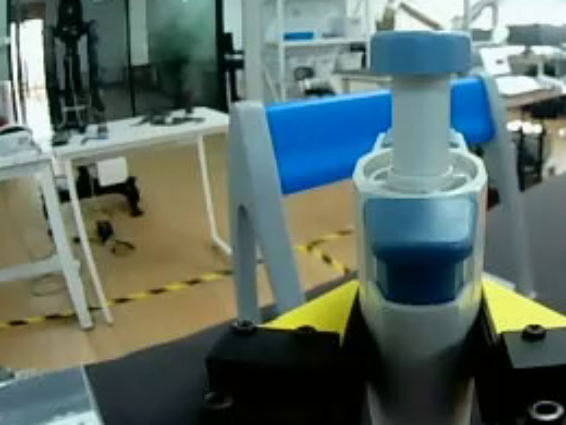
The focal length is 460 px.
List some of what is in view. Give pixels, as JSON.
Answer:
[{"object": "pipette", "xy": [421, 223]}]

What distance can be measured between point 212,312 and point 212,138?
3418 millimetres

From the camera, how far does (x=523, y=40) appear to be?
16.855 feet

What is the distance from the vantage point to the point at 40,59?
486.1 centimetres

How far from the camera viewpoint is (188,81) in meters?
5.844

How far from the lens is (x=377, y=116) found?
388mm

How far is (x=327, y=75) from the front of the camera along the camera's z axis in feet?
15.916

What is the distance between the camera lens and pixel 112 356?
66.53 inches

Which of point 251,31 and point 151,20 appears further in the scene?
point 151,20

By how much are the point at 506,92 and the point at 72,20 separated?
2.687 meters

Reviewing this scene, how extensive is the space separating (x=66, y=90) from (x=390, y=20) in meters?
2.273

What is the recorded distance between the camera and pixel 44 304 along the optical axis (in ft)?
6.612

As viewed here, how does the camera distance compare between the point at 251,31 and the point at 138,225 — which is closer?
the point at 138,225

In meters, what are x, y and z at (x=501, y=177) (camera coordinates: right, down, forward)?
(0.238, -0.033, 0.466)

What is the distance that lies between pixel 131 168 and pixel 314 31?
2.530 m

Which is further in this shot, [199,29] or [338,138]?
[199,29]

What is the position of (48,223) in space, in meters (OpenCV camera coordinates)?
(-1.634, 0.158, 2.919)

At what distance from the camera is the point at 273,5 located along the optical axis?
4.738 meters
